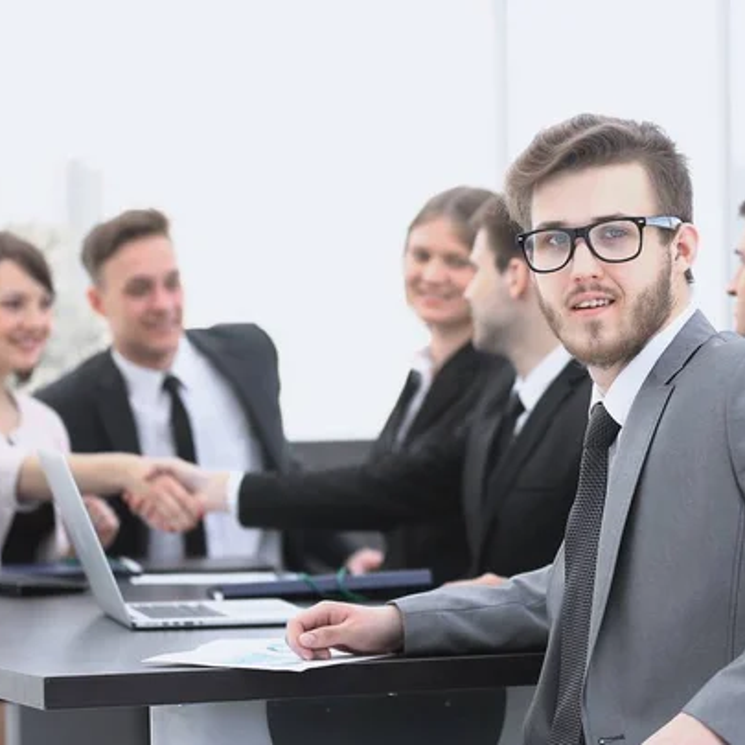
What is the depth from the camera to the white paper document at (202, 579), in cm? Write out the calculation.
Edges: (129, 581), (295, 577)
Physical span across the line of sight: about 36.4 cm
Apparent span = sqrt((295 - 129)^2 + (581 - 577)^2) = 166 px
Focal length: about 1740 px
Distance from the camera = focal length * physical span / apparent span = 1740 * 36.4 / 166 = 381.5 cm
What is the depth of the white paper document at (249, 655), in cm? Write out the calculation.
Edges: (145, 658), (383, 657)
Physical span across the line of sight: about 32.7 cm
Apparent span = sqrt((383 - 145)^2 + (658 - 657)^2) = 238 px
Distance from the camera = focal length * physical span / apparent span = 1740 * 32.7 / 238 = 239.1 cm
